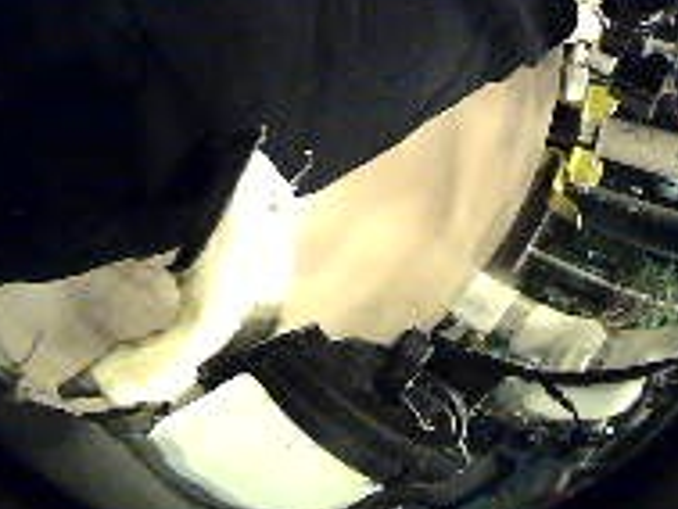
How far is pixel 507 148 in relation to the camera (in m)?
0.268

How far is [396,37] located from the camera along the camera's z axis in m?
0.086

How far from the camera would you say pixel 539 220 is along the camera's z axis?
10.936 ft

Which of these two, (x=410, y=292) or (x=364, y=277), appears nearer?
(x=364, y=277)

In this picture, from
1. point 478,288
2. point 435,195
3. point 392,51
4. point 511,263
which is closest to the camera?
point 392,51

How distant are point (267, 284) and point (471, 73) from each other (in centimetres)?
17.2

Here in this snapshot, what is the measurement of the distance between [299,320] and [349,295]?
4.1cm

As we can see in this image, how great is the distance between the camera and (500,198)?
323 millimetres

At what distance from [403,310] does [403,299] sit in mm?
23

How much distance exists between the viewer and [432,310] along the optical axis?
0.373 m

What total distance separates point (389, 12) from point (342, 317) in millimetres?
217

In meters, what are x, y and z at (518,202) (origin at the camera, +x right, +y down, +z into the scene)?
(0.270, -0.047, 0.388)

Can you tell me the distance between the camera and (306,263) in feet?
0.567

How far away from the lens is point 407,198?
7.61 inches

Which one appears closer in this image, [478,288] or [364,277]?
[364,277]

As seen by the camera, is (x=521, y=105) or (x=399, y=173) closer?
(x=399, y=173)

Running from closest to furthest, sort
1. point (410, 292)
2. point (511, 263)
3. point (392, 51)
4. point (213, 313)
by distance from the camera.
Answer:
point (392, 51) < point (213, 313) < point (410, 292) < point (511, 263)

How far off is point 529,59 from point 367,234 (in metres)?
0.176

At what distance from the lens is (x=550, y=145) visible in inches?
92.16

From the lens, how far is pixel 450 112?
6.69 inches

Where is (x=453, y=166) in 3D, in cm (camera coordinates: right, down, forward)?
(9.4, -6.2, 21.0)

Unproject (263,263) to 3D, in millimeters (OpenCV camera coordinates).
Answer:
(-39, 6, 153)

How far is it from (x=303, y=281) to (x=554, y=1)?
0.356 m
